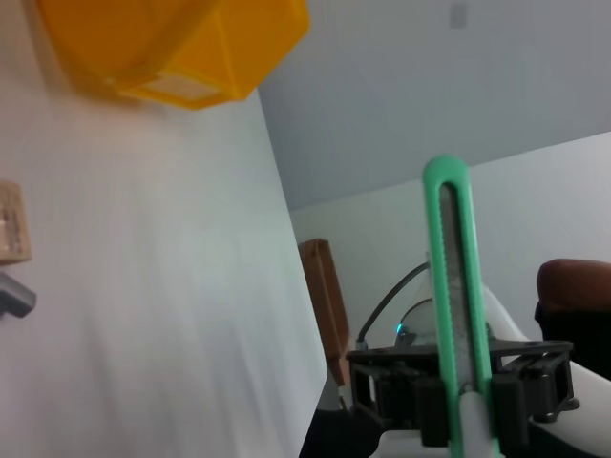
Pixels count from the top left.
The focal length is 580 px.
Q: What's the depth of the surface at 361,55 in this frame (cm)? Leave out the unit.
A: 78.3
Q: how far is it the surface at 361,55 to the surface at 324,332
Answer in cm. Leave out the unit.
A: 178.1
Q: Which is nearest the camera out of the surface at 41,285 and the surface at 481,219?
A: surface at 41,285
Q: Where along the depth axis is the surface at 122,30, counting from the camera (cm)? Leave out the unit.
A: 29.0
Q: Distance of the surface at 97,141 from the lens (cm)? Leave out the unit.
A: 33.3
